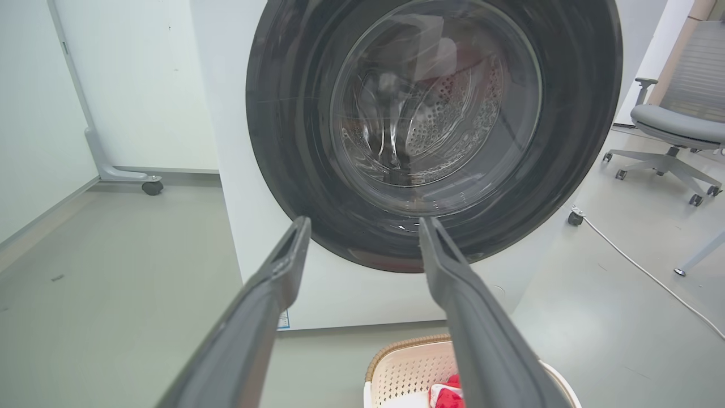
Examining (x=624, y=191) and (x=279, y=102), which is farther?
(x=624, y=191)

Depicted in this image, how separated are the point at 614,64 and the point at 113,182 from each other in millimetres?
1450

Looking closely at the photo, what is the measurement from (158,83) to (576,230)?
173.3 centimetres

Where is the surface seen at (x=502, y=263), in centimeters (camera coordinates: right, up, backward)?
(28.7, -9.4, -56.9)

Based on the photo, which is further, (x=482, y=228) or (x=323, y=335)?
(x=323, y=335)

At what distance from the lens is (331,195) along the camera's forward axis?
0.427m

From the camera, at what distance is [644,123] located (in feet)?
5.526

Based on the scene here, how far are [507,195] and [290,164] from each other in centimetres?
35.1

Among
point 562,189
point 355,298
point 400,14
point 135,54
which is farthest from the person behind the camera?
point 135,54

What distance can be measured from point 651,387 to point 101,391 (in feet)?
3.846

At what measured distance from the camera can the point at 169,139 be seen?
951 millimetres

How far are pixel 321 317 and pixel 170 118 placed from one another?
0.850 m

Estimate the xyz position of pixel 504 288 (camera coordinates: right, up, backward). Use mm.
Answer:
(318, -159, -618)

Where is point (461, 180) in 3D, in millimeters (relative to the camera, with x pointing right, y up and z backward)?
(171, 66, -485)

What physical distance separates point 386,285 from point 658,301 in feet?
3.296

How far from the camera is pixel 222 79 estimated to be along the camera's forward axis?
0.334 m

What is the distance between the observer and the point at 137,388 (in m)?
0.470

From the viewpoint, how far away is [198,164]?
1.015 meters

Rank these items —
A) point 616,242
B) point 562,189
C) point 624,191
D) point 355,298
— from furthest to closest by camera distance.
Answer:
point 624,191
point 616,242
point 355,298
point 562,189

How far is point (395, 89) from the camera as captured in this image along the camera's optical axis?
0.405 m

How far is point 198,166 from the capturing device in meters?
1.020

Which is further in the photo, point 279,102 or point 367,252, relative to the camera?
point 367,252

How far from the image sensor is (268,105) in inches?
13.18
